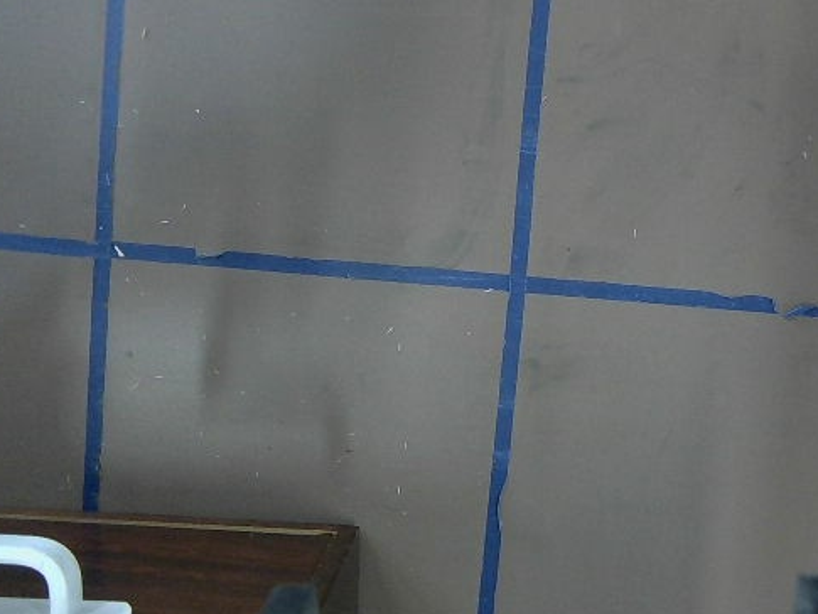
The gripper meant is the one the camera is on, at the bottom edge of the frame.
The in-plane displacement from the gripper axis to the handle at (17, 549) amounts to 0.224 meters to the left and 0.066 meters down.
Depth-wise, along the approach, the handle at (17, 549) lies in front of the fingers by 0.177 meters.
